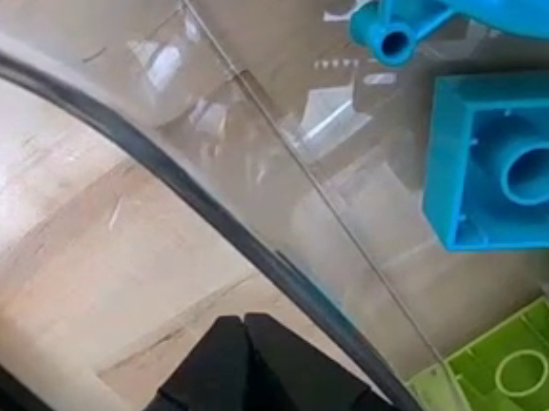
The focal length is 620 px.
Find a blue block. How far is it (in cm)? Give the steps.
Position in the image: (534, 132)
Opposite edges: (534, 73), (534, 248)
Span in the image = 248 - 73 = 175 px
Real span ≈ 3.6 cm
Depth = focal length * real span / span in the image = 620 * 3.6 / 175 = 12.8 cm
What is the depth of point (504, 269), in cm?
15.6
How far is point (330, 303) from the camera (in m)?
0.163
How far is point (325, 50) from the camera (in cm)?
13.1
